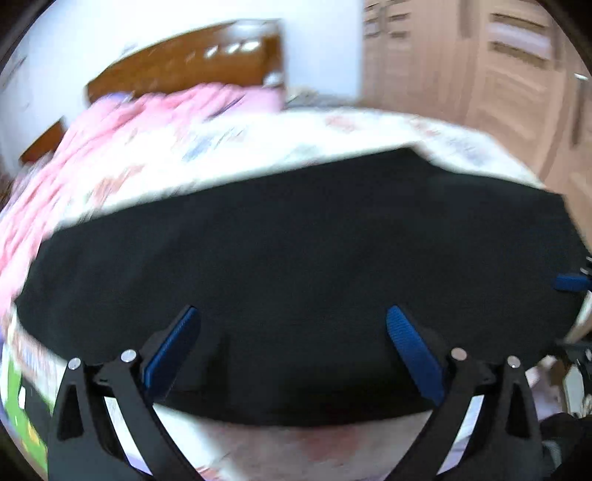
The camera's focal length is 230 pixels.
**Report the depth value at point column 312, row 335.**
10.8 cm.

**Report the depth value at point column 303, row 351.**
10.2 cm.

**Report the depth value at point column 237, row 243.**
16.5 cm.

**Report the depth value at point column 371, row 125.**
39.3 cm.

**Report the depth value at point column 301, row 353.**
10.1 cm.

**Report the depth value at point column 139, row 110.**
95.7 cm.

